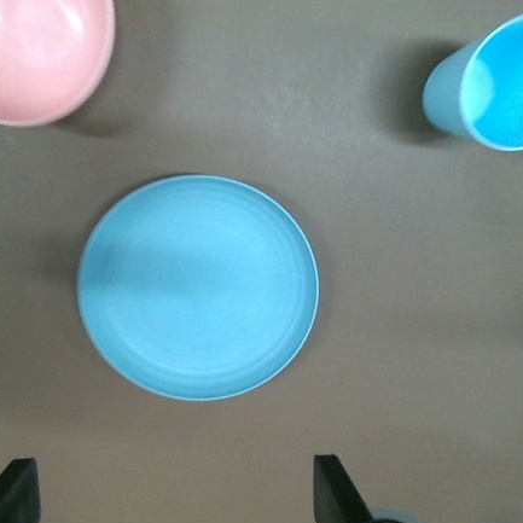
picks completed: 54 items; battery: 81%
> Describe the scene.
A round blue plate lies on a plain grayish-brown surface, with part of a pink dish at the top left and a blue cup at the top right. Two dark gripper fingers show at the bottom edge, and a bit of something bluish peeks out beside the right one.
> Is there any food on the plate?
No, the plate is empty.
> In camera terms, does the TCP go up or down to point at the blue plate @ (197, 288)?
Move the hand up.
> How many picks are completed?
54 items have been picked so far.
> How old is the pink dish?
I can't tell its age from the photo.
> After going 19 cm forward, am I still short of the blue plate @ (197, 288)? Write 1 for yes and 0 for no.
1
